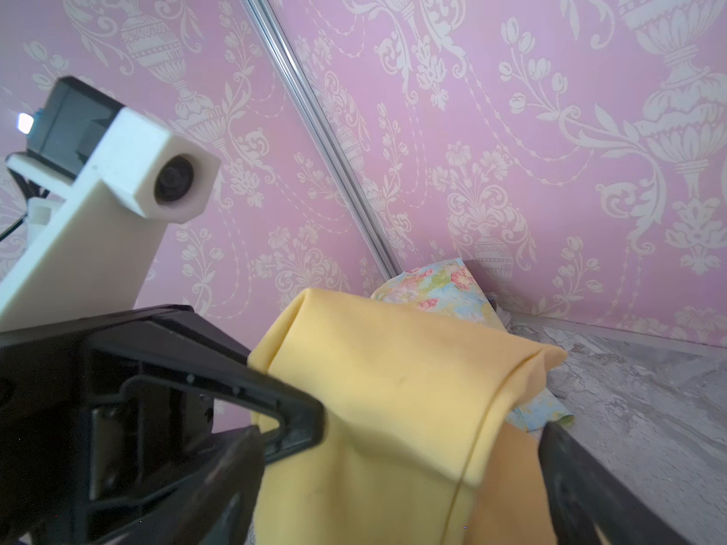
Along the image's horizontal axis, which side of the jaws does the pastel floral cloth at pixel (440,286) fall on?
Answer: right
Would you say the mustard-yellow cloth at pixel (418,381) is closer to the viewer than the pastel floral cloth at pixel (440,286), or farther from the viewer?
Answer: closer
